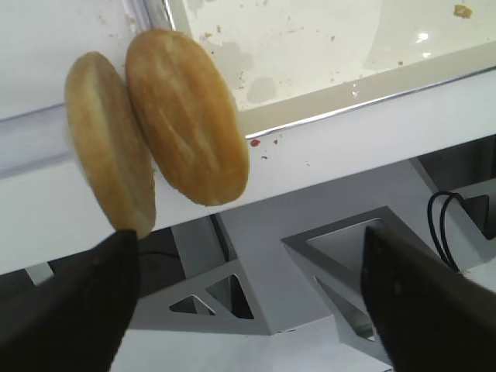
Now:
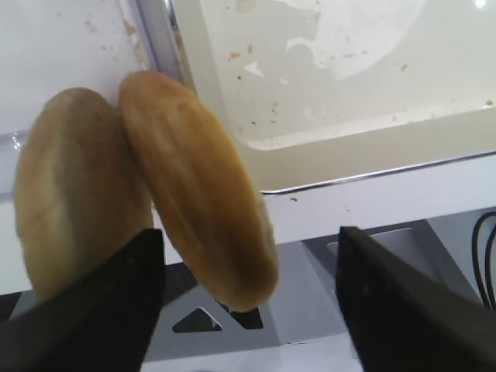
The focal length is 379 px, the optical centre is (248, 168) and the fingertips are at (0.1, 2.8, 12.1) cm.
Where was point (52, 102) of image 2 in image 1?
[81, 56]
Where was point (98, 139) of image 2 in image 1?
[113, 89]
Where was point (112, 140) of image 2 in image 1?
[121, 93]
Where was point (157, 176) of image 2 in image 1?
[157, 109]
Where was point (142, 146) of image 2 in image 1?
[145, 88]
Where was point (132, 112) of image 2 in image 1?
[137, 62]
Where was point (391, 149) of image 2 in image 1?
[332, 100]
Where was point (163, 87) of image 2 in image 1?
[161, 31]
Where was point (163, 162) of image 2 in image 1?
[162, 89]
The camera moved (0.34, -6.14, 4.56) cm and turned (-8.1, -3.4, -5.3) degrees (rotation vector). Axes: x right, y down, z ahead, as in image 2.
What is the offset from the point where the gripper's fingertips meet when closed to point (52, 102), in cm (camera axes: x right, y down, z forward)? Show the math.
Match in image 1: (81, 56)
Lens distortion: small
With the camera's turn undone = (81, 56) rotated by (8.1, 3.4, 5.3) degrees = (112, -16)
Shift in y = -16 - 102 = -118 px
Pixels from centre = -16 - 168 = -184 px
Depth = (focal length · move down - pixels from centre · move ahead) / shift = (379 · (-6.14) - (-184) · 4.56) / (-118) = (-2327.06 - (-839.04)) / (-118) = -1488.02 / (-118) = 12.6 cm
Right of the camera = (x - centre x) · depth / focal length = (52 - 248) · 12.6 / 379 = -6.5 cm
Down from the camera = (y - centre y) · depth / focal length = (102 - 168) · 12.6 / 379 = -2.2 cm
From the fingertips = (right, down, depth) - fingertips = (-6.5, -2.2, 12.6) - (0.1, 2.8, 12.1) = (-6.6, -5.0, 0.5) cm
Between the fingers? no
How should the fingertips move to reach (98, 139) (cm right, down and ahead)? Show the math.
Match in image 1: (113, 89)
Lens distortion: small
With the camera's turn undone = (113, 89) rotated by (8.1, 3.4, 5.3) degrees = (143, 22)
Shift in y = 22 - 139 = -117 px
Pixels from centre = 22 - 168 = -146 px
Depth = (focal length · move down - pixels from centre · move ahead) / shift = (379 · (-6.14) - (-146) · 4.56) / (-117) = (-2327.06 - (-665.76)) / (-117) = -1661.3 / (-117) = 14.2 cm
Right of the camera = (x - centre x) · depth / focal length = (98 - 248) · 14.2 / 379 = -5.6 cm
Down from the camera = (y - centre y) · depth / focal length = (139 - 168) · 14.2 / 379 = -1.1 cm
From the fingertips = (right, down, depth) - fingertips = (-5.6, -1.1, 14.2) - (0.1, 2.8, 12.1) = (-5.7, -3.9, 2.1) cm
Between the fingers? no
